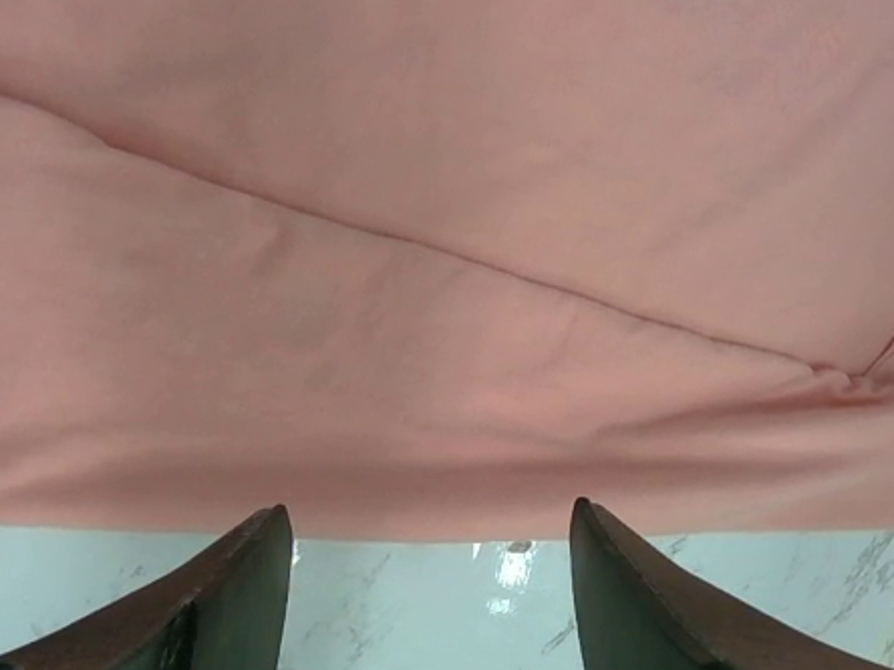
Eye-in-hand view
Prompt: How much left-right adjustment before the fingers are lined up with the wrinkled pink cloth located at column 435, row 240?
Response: 0.2 centimetres to the right

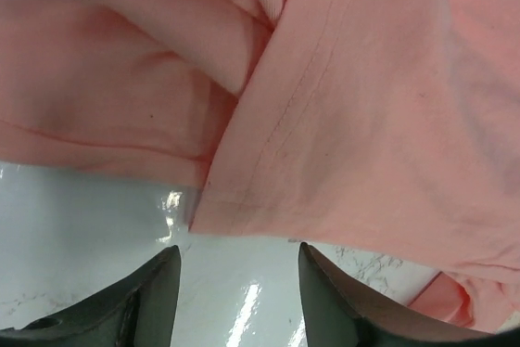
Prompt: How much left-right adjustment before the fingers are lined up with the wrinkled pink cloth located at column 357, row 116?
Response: 5.4 centimetres to the right

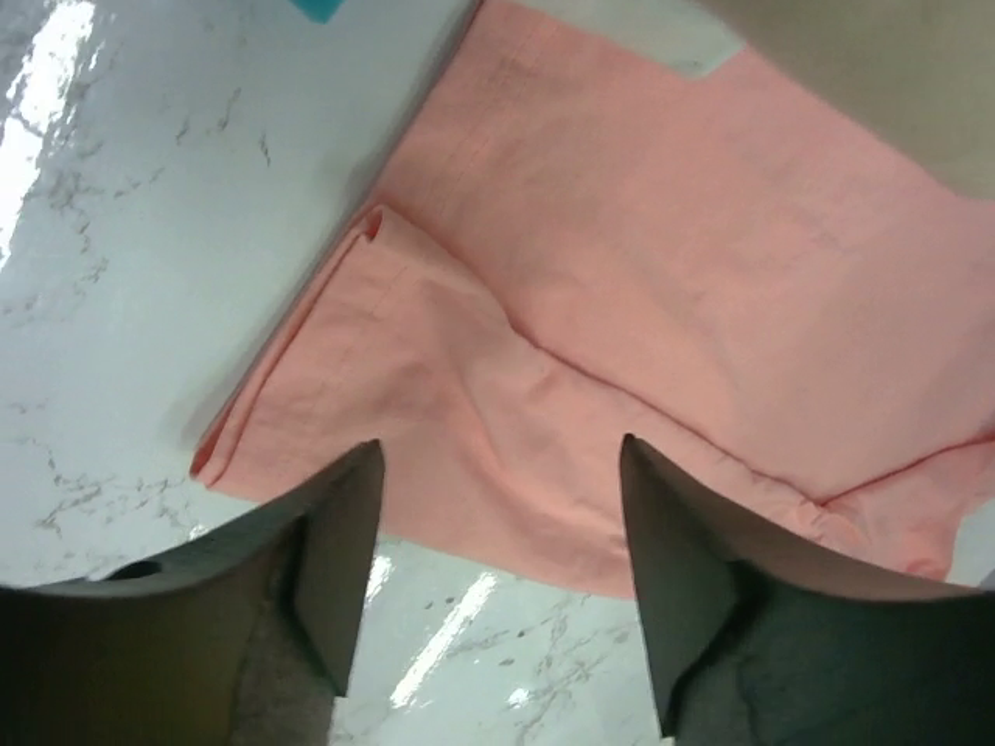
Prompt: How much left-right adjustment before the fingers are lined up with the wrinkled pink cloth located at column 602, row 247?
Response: 4.1 centimetres to the right

